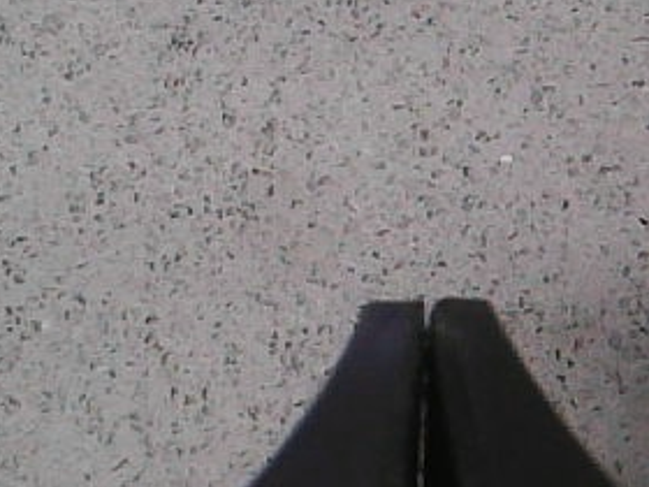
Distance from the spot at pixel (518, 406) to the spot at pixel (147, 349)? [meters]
0.208 m
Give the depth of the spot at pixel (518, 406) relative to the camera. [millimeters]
95 mm
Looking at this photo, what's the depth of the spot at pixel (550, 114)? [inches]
11.8 in
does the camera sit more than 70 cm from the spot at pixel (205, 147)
no
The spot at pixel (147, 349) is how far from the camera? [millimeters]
294 mm
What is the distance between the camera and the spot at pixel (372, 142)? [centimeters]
30.2 cm
